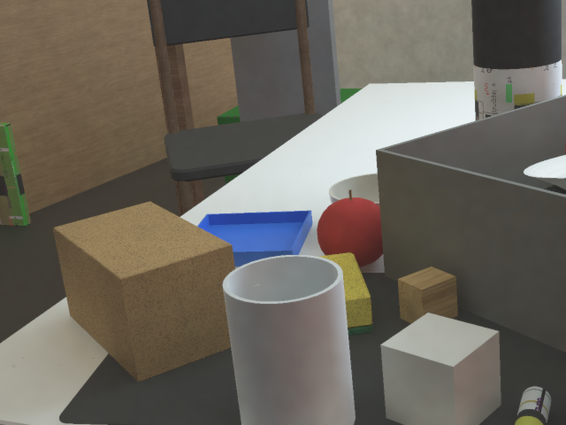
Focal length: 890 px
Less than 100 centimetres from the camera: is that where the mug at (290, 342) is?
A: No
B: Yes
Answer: B
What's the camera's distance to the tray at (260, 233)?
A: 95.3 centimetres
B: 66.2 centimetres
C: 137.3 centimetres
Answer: A
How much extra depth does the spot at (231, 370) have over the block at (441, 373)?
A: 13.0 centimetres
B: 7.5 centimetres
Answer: A
